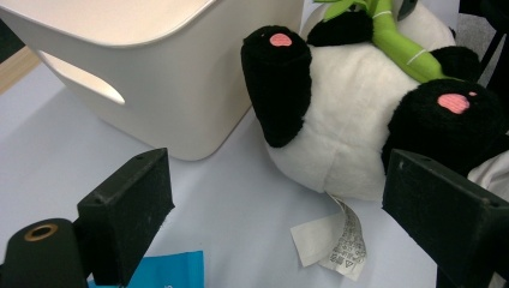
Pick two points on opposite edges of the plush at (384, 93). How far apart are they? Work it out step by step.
Physical span ≈ 14.8 cm
Edges: (263, 134), (478, 62)
Apparent span = √((478 − 263)² + (134 − 62)²) = 227 px
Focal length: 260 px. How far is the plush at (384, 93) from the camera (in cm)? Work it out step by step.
Depth = focal length × physical span / apparent span = 260 × 14.8 / 227 = 17.0 cm
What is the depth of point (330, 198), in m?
0.24
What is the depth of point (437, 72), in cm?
16.8
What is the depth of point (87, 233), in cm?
6.4
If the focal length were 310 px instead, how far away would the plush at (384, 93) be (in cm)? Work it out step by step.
Depth = focal length × physical span / apparent span = 310 × 14.8 / 227 = 20.2 cm
